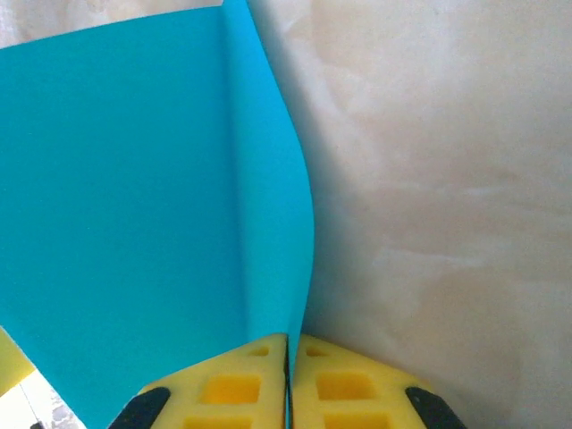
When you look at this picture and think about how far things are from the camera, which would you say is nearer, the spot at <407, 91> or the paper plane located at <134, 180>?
spot at <407, 91>
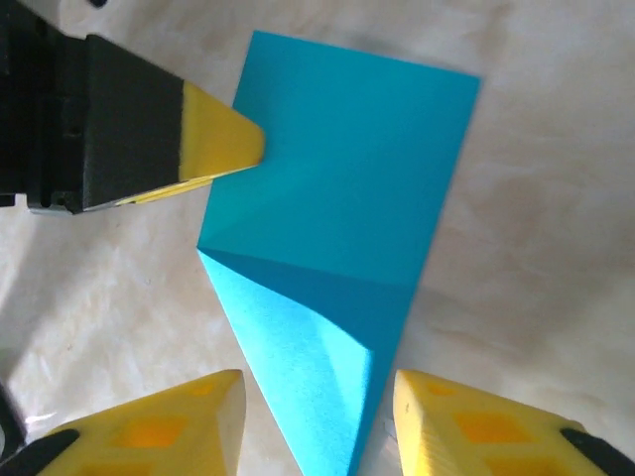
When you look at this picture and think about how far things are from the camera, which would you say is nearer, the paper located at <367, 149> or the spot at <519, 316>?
spot at <519, 316>
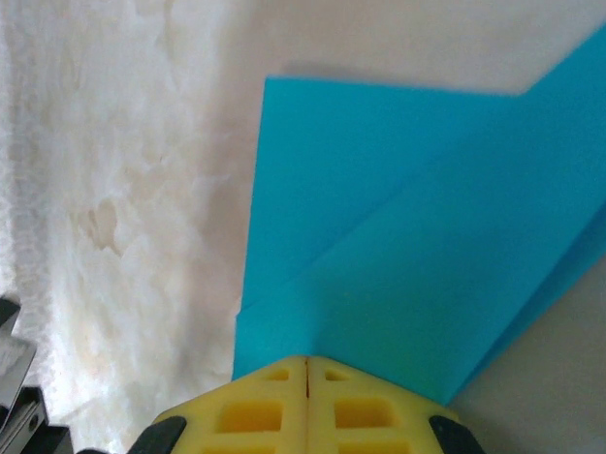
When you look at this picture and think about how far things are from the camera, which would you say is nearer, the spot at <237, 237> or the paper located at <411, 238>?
paper located at <411, 238>
